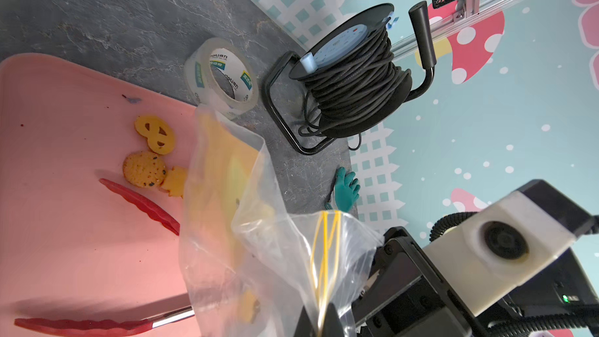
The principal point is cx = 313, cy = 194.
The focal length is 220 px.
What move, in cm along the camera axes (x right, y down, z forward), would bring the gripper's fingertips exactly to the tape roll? (-15.1, -24.6, 23.0)
